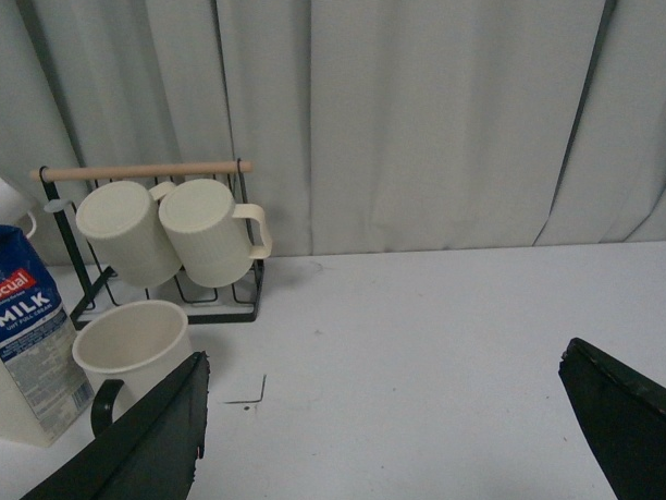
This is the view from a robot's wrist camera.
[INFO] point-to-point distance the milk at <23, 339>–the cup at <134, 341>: 99 mm
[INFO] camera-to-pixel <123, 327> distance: 408 mm
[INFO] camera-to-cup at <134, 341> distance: 420 mm
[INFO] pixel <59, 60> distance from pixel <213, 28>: 185 mm
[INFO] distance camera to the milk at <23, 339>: 337 mm
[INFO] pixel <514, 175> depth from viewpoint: 592 mm
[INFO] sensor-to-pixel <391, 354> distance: 470 mm
